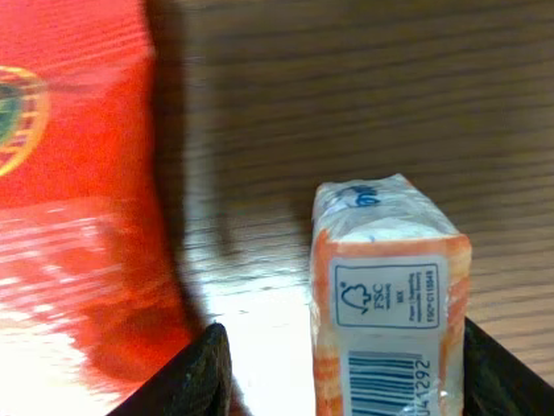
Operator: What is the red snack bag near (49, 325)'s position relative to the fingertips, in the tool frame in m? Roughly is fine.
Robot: 0.05 m to the left / 0.01 m up / 0.01 m back
